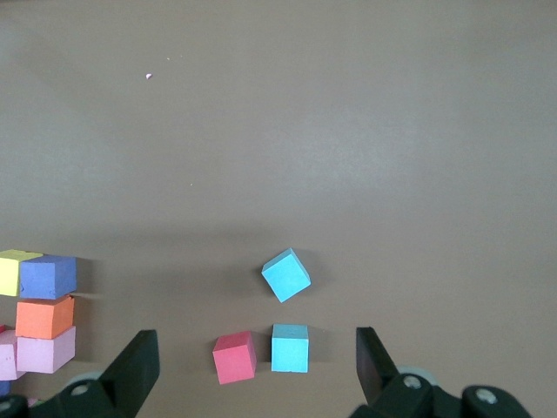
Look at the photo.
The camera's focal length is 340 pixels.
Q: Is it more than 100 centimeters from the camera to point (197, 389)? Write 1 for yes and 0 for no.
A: 0
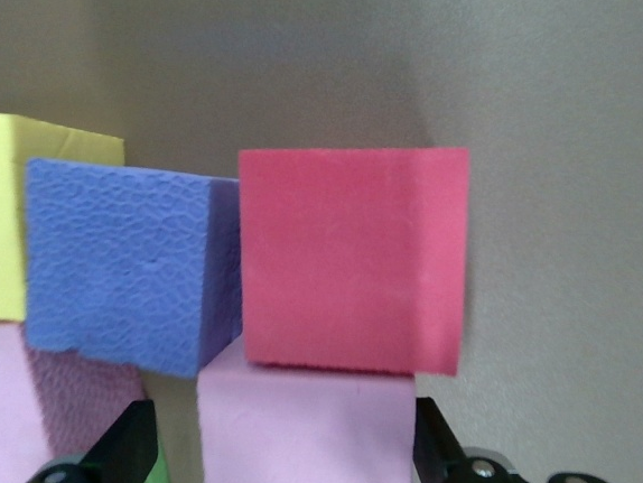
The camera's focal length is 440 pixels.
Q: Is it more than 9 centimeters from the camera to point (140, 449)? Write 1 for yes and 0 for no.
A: 1
